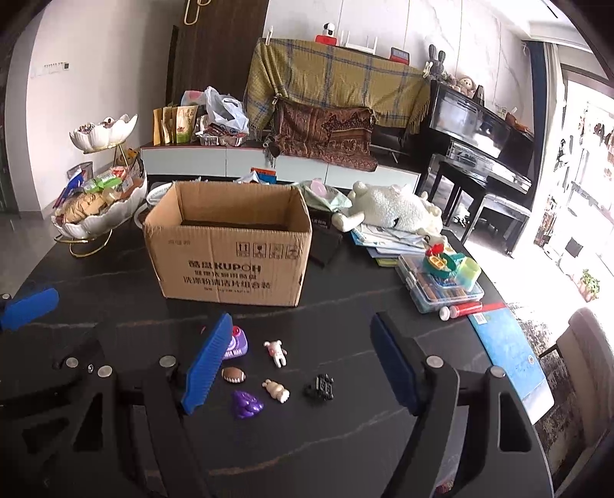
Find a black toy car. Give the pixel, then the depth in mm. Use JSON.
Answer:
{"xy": [319, 388], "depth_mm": 248}

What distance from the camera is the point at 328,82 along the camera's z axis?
49.86 inches

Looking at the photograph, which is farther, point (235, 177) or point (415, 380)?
point (235, 177)

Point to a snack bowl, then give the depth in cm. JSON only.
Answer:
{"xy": [100, 218], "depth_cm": 33.8}

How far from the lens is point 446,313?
1.255 ft

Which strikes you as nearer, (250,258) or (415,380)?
(415,380)

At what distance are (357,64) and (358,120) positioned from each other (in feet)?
1.374

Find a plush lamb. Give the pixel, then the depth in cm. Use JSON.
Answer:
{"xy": [395, 211], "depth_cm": 54.4}

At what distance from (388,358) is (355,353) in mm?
270

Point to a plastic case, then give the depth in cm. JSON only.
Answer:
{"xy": [441, 295], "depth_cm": 39.7}

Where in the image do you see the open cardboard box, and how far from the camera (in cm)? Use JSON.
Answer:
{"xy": [230, 245], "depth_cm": 29.5}

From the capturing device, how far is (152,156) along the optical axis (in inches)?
51.21

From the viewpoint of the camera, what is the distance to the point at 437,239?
1.781 feet

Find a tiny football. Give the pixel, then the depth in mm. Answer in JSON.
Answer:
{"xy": [233, 374], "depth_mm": 263}

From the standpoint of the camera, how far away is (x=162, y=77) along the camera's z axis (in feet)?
7.925

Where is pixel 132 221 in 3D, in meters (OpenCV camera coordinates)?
(-0.459, -0.076, 0.524)

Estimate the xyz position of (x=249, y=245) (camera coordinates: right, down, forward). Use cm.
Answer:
(-6.6, -0.5, 29.7)

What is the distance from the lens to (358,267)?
1.621 ft

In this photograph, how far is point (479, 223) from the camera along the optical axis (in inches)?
76.82

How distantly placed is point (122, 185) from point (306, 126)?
51.94 inches

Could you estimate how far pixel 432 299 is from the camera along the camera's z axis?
390mm

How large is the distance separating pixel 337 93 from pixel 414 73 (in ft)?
2.002

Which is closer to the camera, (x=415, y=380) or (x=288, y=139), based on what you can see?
(x=415, y=380)
